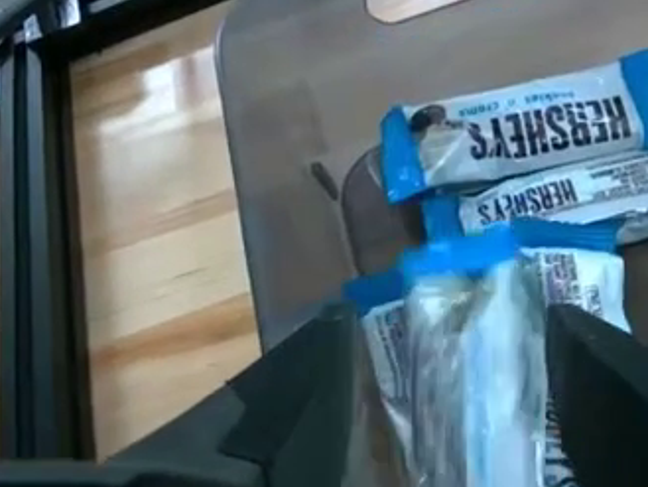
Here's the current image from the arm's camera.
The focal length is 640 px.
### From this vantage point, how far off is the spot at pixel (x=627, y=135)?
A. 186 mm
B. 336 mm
A

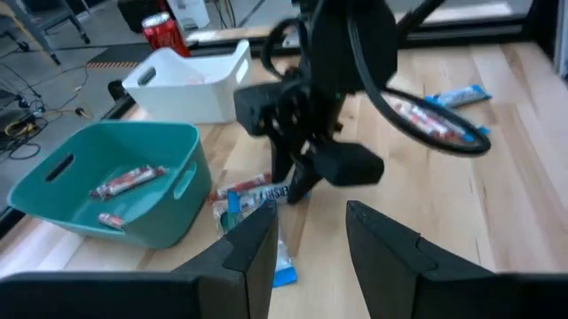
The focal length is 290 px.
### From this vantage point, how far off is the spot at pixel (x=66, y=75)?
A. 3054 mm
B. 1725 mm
A

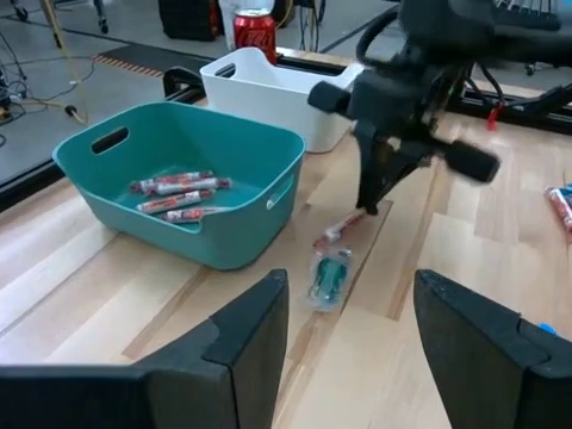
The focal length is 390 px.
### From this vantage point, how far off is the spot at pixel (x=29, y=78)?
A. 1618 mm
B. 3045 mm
B

